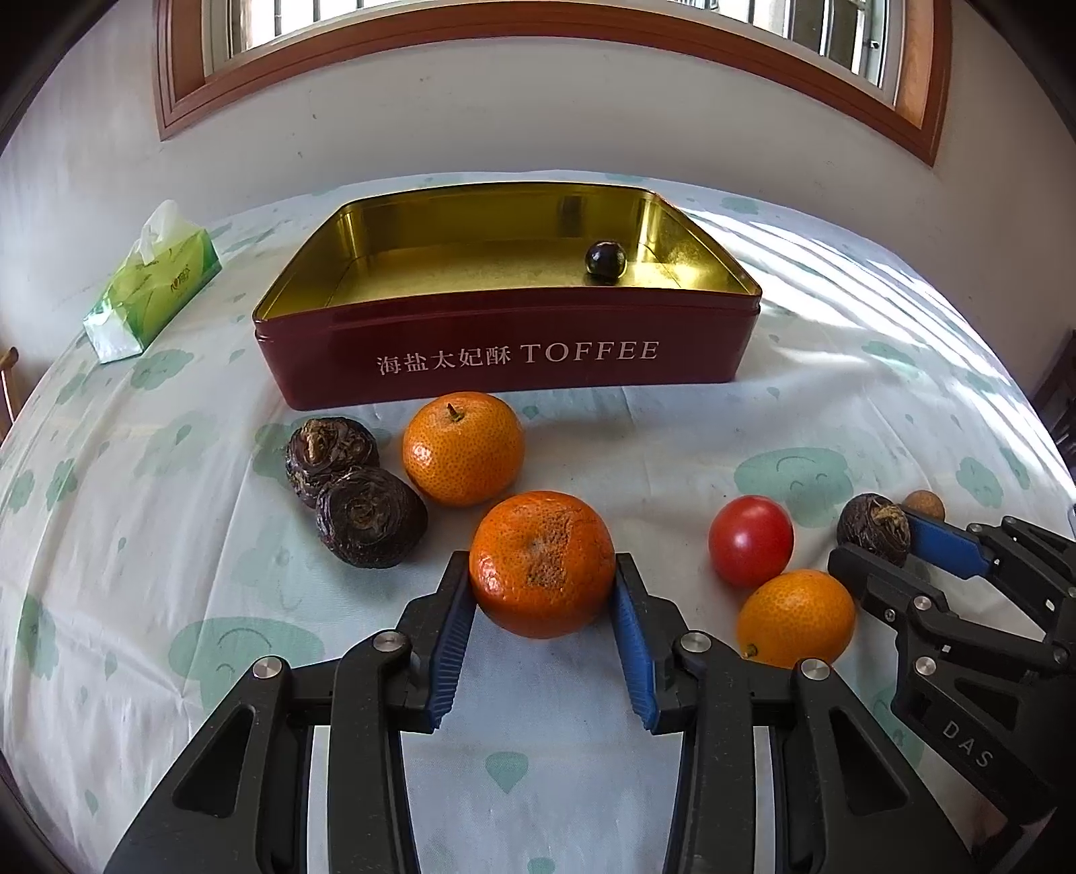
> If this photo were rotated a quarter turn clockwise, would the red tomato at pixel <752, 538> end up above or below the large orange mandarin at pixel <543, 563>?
below
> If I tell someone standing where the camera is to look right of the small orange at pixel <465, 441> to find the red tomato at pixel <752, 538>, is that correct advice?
yes
